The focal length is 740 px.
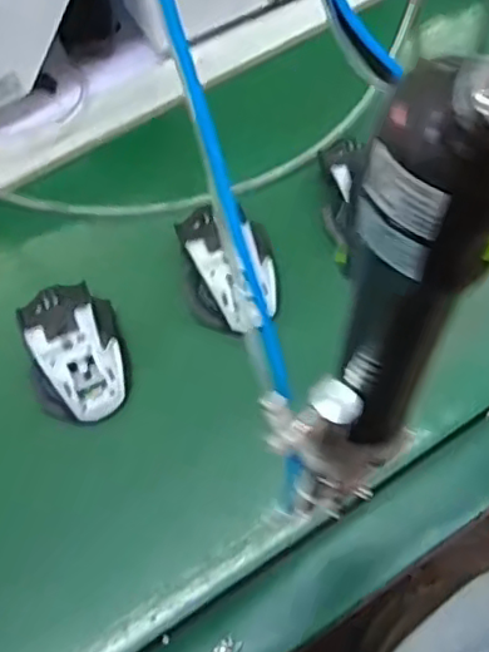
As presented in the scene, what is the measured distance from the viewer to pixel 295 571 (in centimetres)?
48.5

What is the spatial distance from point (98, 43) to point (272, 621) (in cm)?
57.9

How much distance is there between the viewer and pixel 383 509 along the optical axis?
497 millimetres

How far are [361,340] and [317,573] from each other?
267 mm

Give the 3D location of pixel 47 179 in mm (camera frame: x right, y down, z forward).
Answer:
(-179, -132, 688)

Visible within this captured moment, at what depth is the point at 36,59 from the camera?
2.190 feet

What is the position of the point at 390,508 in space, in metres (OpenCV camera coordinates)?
(0.100, 0.124, 0.497)

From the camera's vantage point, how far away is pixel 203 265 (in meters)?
0.586

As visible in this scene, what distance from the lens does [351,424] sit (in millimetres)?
285

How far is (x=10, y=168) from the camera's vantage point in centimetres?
69.6

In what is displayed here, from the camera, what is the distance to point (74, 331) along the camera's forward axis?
1.828ft

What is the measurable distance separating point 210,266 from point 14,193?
0.701 ft

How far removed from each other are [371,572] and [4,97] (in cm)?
51.0

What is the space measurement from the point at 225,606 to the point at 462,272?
1.163 ft

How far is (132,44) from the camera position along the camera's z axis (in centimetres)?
76.0

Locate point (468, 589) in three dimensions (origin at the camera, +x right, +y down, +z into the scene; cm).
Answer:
(18.1, 21.4, 58.8)

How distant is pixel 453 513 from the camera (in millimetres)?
497
